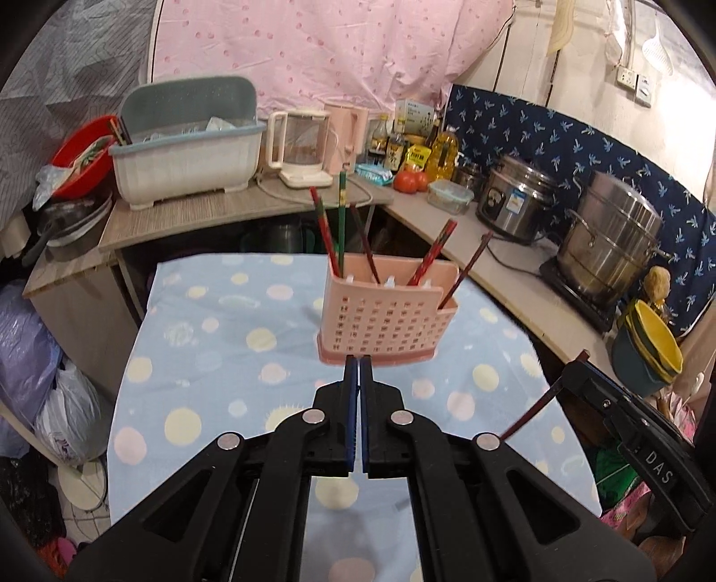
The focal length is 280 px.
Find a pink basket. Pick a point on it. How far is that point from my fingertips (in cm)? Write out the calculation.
Where the fingertips would meet: at (358, 362), depth ≈ 13.1 cm
Pink basket: at (396, 324), depth ≈ 35.7 cm
Forward = object depth − fingertip depth = 35.7 − 13.1 = 22.6 cm
Right of the fingertips ≈ 5.0 cm
Down from the fingertips ≈ 0.9 cm
Total distance = √(forward² + right² + down²) = √(22.6² + 5.0² + 0.9²) = 23.2 cm
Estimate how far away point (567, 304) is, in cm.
60.7
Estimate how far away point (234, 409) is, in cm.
30.2
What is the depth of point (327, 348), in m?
0.379
